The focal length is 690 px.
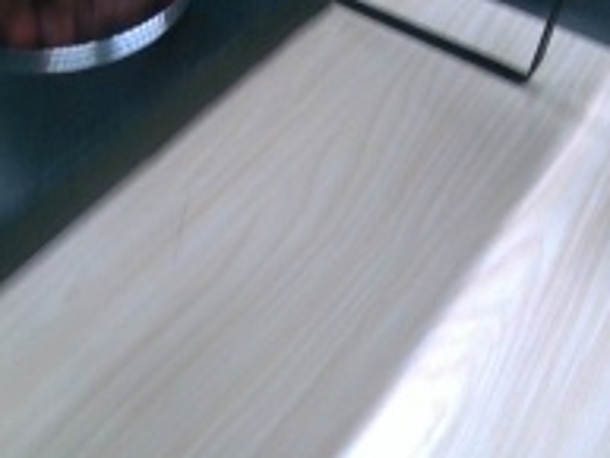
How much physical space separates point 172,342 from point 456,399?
13.6 cm

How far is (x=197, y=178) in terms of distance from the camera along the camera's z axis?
392mm

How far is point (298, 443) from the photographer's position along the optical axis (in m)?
0.30

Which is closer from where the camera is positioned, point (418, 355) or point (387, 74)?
point (418, 355)

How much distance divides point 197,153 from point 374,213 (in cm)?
10.9

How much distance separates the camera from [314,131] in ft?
1.39

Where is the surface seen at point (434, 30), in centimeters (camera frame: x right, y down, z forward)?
(8.8, -13.7, 49.0)

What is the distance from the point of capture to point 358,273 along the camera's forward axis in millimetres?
360

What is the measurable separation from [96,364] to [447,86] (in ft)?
0.93

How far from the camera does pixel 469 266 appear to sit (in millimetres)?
368

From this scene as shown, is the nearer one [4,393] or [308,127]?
[4,393]

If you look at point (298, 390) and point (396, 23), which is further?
point (396, 23)

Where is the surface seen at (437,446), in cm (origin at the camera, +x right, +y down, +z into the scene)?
(5.8, 9.7, 30.5)

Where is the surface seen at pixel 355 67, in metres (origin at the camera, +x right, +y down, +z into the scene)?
(0.032, -0.105, 0.462)

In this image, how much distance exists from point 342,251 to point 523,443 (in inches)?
5.03

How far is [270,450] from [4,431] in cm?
11.9

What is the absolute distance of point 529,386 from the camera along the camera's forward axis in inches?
12.89

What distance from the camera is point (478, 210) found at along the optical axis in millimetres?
393

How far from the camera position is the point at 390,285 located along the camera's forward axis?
14.03 inches

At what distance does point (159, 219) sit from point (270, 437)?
0.449ft

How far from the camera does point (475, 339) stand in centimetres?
34.1
